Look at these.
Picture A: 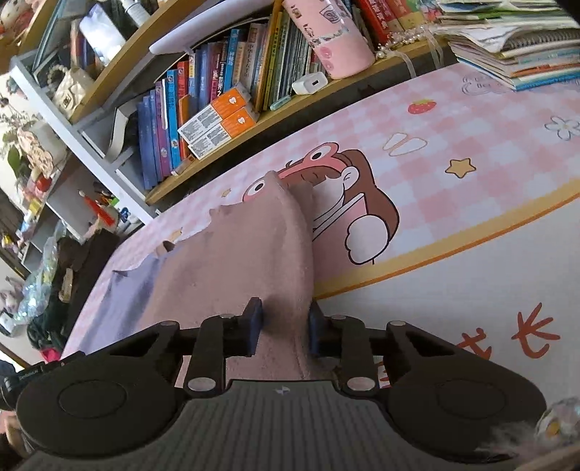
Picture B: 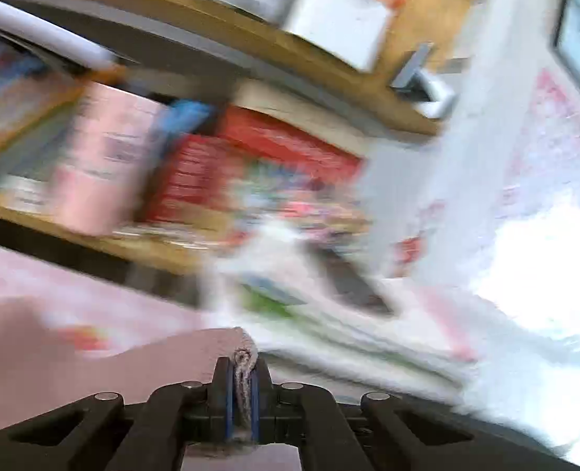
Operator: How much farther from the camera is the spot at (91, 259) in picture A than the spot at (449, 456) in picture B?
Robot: 57.2 cm
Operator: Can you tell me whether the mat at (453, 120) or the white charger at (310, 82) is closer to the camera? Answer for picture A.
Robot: the mat
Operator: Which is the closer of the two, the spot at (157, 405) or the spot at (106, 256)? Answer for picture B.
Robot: the spot at (157, 405)
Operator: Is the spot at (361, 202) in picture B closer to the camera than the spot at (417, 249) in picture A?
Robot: nope
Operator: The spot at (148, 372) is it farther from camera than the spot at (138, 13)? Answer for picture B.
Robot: nope
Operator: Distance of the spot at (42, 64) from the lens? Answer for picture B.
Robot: 38.1 cm
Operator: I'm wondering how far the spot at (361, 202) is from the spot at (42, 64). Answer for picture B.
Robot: 46.0 cm
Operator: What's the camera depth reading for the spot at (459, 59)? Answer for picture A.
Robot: 28.7 cm
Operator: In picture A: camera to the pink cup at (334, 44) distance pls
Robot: 32.3 cm
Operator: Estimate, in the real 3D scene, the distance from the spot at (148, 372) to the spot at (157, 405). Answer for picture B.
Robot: 7.5 cm
